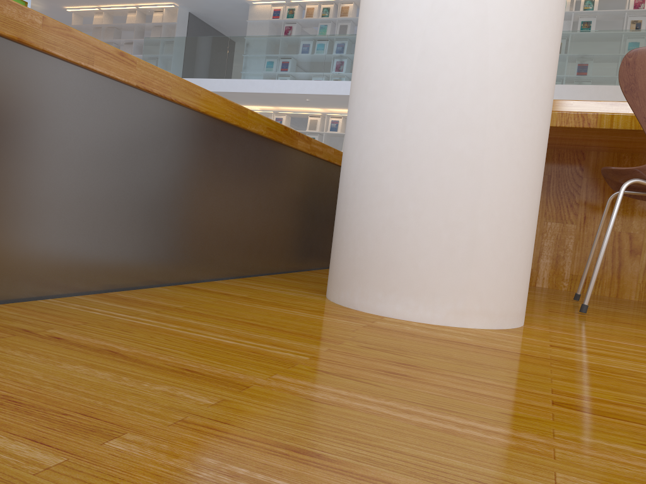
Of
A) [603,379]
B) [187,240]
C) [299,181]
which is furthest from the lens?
[299,181]

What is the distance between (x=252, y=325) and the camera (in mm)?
830

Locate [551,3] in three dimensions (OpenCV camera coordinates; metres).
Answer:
(0.43, -0.45, 1.06)

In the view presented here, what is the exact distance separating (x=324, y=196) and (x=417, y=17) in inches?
35.0

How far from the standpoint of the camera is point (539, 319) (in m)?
1.26

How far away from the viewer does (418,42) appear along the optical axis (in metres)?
1.03

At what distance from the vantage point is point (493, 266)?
1039mm

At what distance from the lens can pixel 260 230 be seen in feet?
4.85

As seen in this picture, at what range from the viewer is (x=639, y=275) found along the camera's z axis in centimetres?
211

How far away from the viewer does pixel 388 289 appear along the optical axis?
3.45 ft

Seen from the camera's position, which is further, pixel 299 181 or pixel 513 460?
pixel 299 181

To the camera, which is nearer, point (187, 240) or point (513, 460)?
point (513, 460)

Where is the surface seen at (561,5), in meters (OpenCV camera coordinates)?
(0.47, -0.46, 1.09)

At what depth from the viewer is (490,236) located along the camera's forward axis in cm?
103

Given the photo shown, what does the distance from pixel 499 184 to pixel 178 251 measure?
65 centimetres

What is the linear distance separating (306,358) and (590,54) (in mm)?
8221

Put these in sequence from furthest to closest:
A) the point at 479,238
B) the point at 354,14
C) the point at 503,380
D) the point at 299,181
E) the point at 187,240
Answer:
the point at 354,14 → the point at 299,181 → the point at 187,240 → the point at 479,238 → the point at 503,380

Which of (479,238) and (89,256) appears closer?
(89,256)

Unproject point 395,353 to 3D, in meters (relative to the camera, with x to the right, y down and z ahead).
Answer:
(0.10, 0.15, 0.75)

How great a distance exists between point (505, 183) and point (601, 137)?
1066 mm

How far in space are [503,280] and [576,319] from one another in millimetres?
404

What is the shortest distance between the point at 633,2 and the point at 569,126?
327 inches

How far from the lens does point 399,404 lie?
1.77ft
